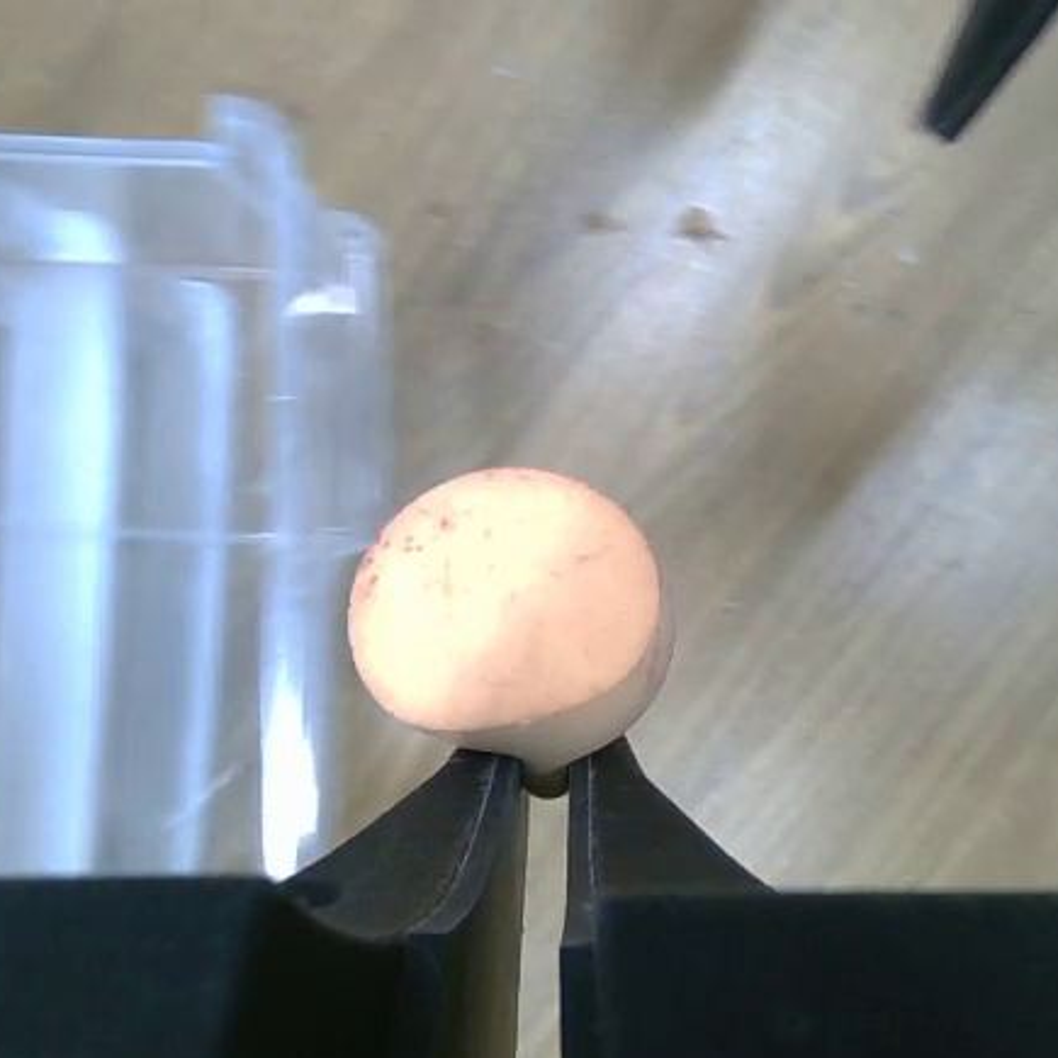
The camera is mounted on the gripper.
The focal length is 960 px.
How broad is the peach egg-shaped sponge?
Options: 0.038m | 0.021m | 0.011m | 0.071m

0.038m

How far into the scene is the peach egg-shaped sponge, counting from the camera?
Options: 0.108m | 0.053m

0.108m

